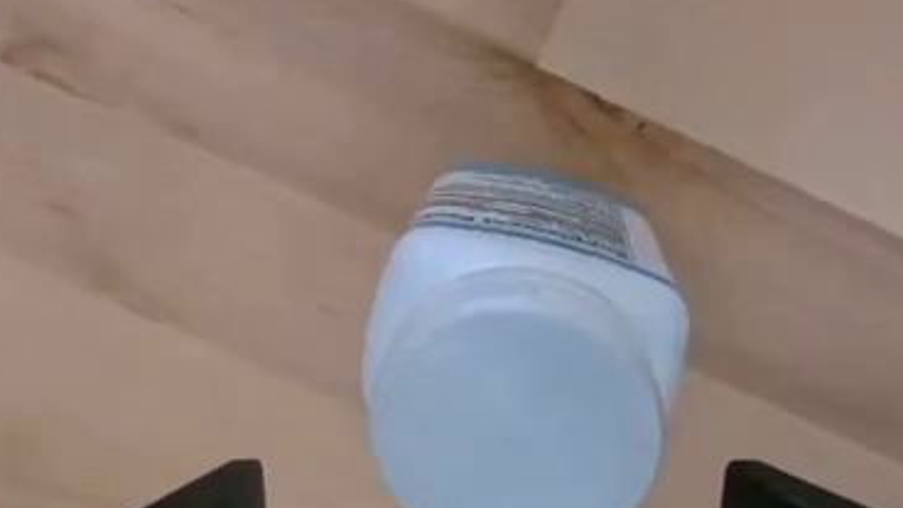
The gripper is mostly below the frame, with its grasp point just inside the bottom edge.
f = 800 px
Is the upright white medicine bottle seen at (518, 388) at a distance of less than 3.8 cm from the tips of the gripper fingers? Yes
